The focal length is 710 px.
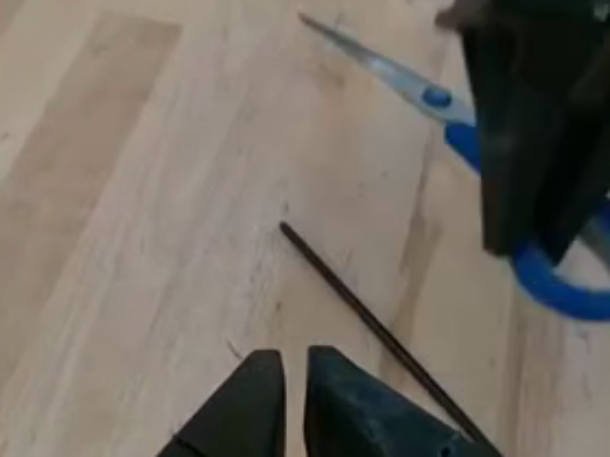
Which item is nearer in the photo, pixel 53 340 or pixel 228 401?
pixel 228 401

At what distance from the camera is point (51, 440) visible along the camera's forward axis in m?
0.258

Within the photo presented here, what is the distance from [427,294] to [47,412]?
16.3 cm

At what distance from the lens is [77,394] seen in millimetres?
269

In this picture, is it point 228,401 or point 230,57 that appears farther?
point 230,57

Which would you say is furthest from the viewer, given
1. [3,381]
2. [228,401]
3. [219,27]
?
[219,27]

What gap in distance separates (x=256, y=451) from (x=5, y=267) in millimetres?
258

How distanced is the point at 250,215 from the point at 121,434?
0.112 m

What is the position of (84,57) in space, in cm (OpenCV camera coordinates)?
(-11.8, -9.1, 36.9)

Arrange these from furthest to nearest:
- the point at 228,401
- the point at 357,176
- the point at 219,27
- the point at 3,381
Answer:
the point at 219,27
the point at 357,176
the point at 3,381
the point at 228,401

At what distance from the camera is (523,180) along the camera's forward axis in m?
0.206

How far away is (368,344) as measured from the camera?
0.291m

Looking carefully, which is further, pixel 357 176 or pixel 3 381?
pixel 357 176

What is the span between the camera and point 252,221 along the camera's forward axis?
0.319 m

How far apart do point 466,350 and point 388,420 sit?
0.222m

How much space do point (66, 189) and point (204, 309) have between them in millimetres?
91

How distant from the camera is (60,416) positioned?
263mm

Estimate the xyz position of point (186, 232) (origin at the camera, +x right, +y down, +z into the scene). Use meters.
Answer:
(-0.053, 0.002, 0.314)

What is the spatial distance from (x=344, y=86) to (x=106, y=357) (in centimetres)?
18.3

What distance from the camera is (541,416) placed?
0.281m

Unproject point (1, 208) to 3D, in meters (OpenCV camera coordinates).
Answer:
(-0.140, -0.009, 0.313)

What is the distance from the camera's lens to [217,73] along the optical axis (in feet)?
1.208

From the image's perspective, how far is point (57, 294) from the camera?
0.292 m
